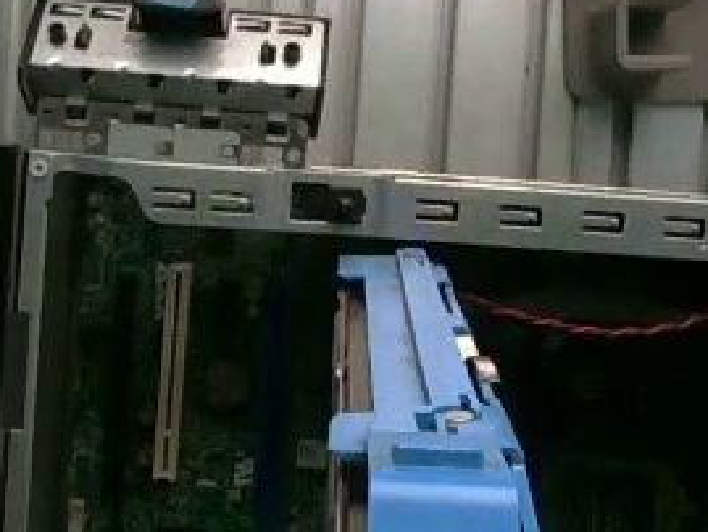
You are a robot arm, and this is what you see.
Input: What's the distance to the small metal bracket near 175,53 from the camera position?
Output: 12.1 inches
Input: Is the spot at 696,259 or is the spot at 264,485 the farther one from the camera?
Output: the spot at 264,485
Input: Is it the spot at 251,96 or the spot at 477,451 that's farther from the camera?
Output: the spot at 251,96
Input: What distance separates the spot at 669,51 from the camera?
Output: 17.2 inches
Input: Is the distance from the camera to the spot at 303,478 smaller than the distance from the camera to the spot at 11,483?
Output: nope
Input: How far does the spot at 251,96 sit from the small metal bracket near 175,53?
Output: 1.0 inches
